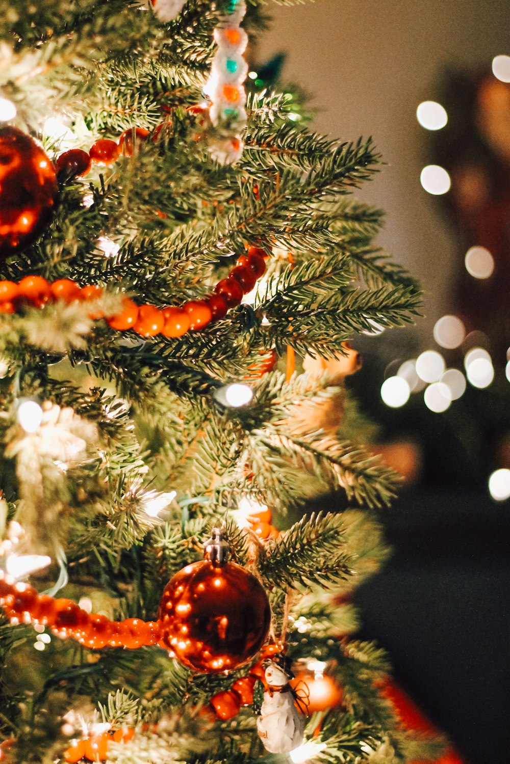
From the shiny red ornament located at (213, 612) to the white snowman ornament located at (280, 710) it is 9.2 centimetres.
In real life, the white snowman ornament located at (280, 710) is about 5.8 centimetres long.
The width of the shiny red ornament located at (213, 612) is 5.9 centimetres.
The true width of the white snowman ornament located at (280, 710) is 2.3 centimetres.
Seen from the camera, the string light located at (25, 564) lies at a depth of 40.4 centimetres.
